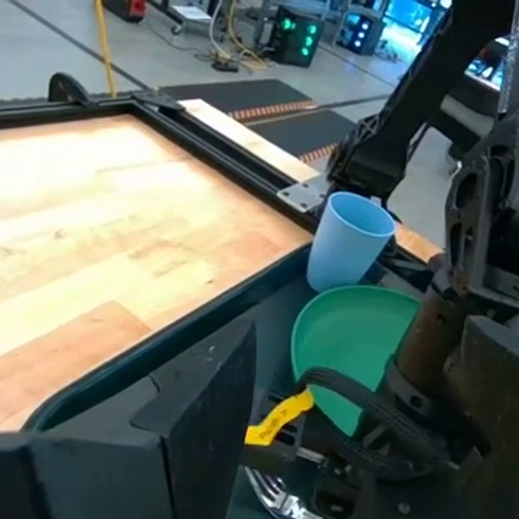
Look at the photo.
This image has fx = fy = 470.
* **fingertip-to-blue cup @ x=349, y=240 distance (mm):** 389
